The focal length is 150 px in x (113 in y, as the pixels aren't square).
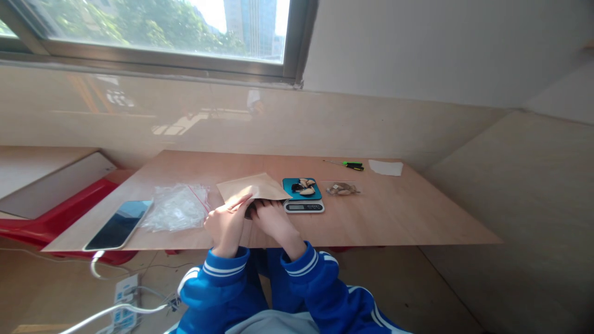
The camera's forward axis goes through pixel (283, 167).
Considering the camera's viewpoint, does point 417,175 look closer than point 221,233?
No

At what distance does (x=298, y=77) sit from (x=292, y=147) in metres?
0.353

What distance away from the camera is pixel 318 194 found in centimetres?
51.3

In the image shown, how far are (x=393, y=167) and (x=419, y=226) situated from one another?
376 mm

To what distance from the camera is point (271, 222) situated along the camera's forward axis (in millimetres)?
297

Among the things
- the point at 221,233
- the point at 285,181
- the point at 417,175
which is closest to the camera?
the point at 221,233

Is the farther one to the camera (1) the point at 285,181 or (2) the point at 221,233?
(1) the point at 285,181

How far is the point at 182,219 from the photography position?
1.323 feet

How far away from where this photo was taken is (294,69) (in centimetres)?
47.0

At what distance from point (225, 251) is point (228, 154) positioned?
1.878 feet

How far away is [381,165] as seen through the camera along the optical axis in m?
0.745

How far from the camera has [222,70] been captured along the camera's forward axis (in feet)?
1.530

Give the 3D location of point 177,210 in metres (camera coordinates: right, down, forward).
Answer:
(-0.301, 0.162, 0.422)

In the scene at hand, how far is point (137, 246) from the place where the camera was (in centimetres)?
35.5

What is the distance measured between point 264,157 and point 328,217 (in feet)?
1.455

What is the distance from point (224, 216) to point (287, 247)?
135 mm

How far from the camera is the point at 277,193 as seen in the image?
0.382 metres

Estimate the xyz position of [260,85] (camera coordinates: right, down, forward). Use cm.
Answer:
(-8.1, -37.9, 50.9)

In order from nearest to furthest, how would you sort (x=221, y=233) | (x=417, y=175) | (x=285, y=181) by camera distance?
(x=221, y=233), (x=285, y=181), (x=417, y=175)

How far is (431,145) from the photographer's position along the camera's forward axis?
2.390 feet

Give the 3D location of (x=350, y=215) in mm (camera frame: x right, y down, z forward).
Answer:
(219, 207, 483)

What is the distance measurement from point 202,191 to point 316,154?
54.8 cm
